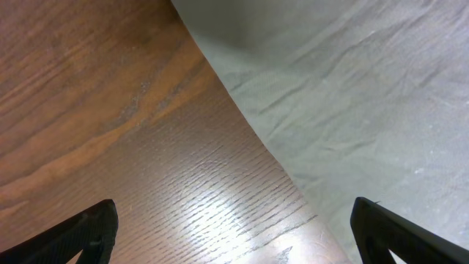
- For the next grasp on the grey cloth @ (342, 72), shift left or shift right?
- right
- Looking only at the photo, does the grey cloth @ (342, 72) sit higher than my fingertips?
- yes
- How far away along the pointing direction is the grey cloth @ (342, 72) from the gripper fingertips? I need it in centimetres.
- 12.3cm
